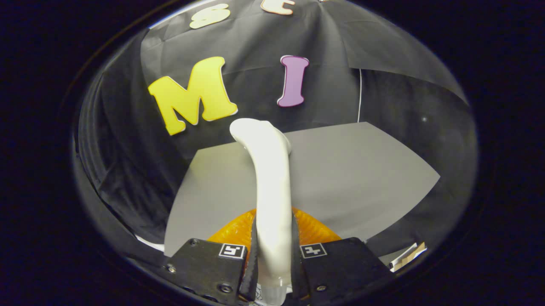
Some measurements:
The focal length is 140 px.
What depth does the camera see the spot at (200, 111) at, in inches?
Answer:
24.3
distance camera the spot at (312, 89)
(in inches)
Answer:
26.5
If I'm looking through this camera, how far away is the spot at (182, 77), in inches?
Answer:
18.0
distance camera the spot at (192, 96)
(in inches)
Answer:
21.5
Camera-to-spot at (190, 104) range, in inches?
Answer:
22.5
